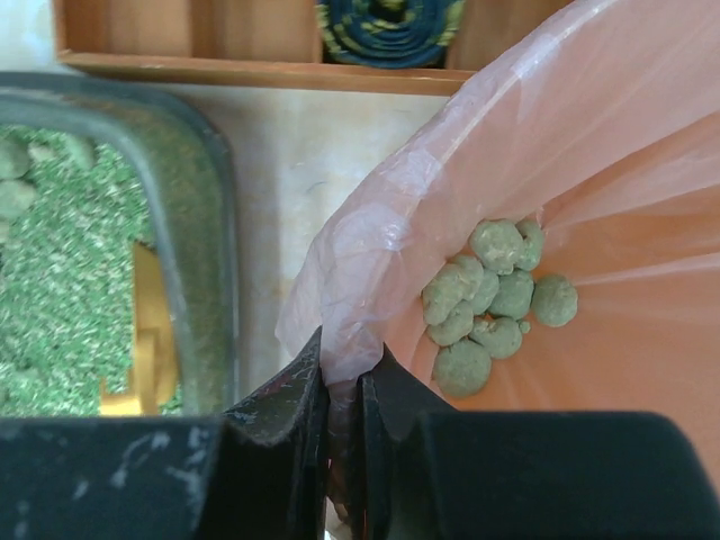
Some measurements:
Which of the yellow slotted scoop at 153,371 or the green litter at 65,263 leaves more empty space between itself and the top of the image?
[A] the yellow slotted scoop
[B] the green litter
[A] the yellow slotted scoop
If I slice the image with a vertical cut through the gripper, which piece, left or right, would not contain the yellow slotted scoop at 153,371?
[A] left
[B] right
[B] right
